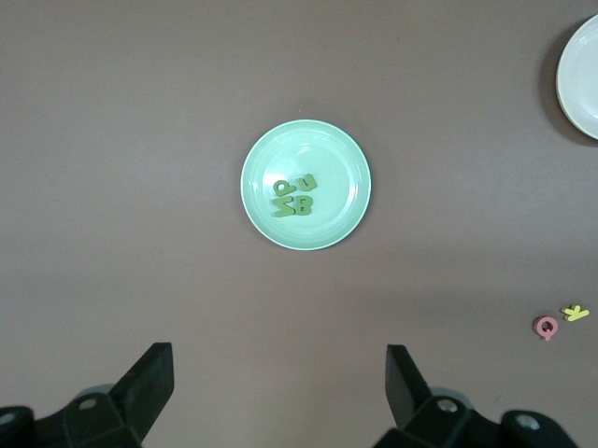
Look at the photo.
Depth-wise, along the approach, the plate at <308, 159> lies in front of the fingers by 42.0 cm.
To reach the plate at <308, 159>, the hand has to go right.
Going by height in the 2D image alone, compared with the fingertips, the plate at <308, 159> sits higher.
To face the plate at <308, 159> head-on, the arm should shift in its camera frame up.
